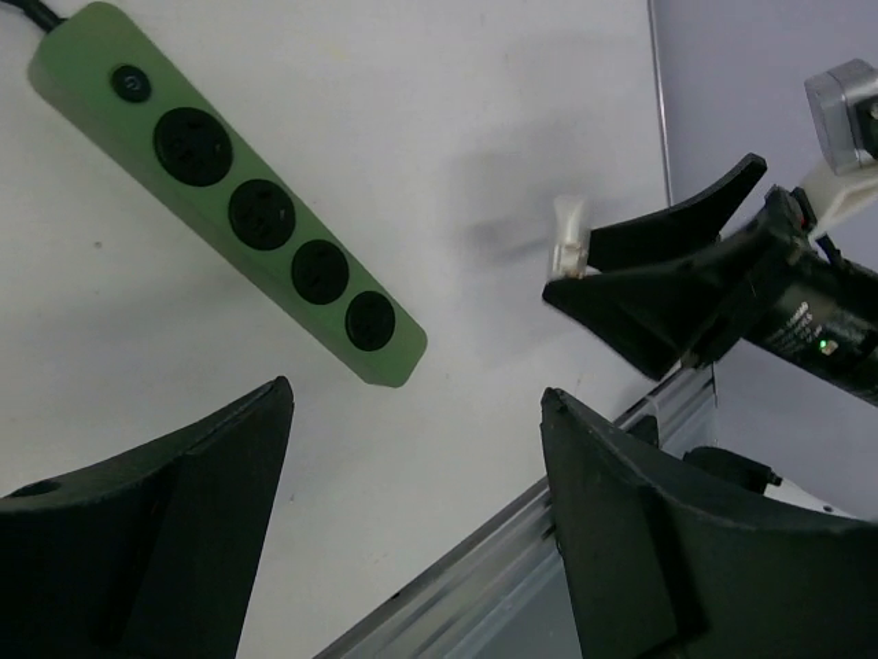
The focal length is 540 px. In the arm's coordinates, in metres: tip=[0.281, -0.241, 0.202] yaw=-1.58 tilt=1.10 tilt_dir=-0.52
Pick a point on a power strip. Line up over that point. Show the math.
Power strip: pixel (99, 69)
Going straight down, the gripper lands at: (184, 366)
Gap right in the image ≈ -0.048 m
Gap up in the image ≈ 0.131 m
Image right, in the arm's axes = (cos(yaw), sin(yaw)) = (cos(-1.58), sin(-1.58)) = (-0.009, -1.000)
Image up, in the arm's axes = (-sin(yaw), cos(yaw)) = (1.000, -0.009)
Move = gap right × image right + gap up × image up = -0.048 × (-0.009, -1.000) + 0.131 × (1.000, -0.009) = (0.131, 0.047) m
Target = tip + move = (0.281, -0.241) + (0.131, 0.047) = (0.412, -0.194) m
Distance to move = √(0.131² + 0.047²) = 0.139 m
Lined up before moving (within 0.02 m)? 0.139 ≥ 0.02, so no
